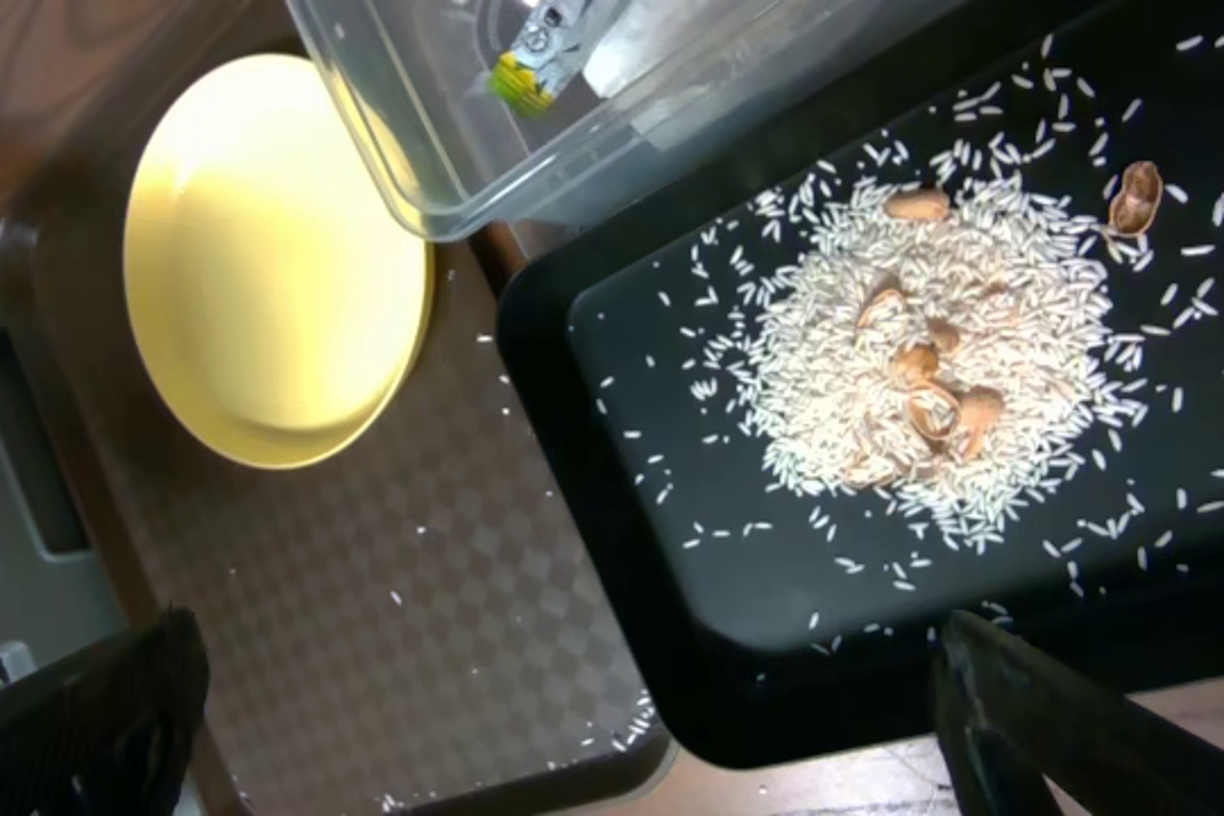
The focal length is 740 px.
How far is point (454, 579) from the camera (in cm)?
32.9
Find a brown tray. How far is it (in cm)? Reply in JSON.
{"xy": [425, 703], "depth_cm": 34.4}
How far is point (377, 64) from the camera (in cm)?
23.6
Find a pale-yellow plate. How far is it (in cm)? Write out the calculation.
Location: (279, 284)
Edge pixels: (166, 116), (361, 430)
Apparent size = sqrt((361 - 166)^2 + (430 - 116)^2) = 370 px
Physical size ≈ 17.8 cm
Depth = focal length * physical size / apparent size = 740 * 17.8 / 370 = 35.6 cm
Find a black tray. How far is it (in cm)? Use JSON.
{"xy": [769, 703], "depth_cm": 26.9}
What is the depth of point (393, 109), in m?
0.228
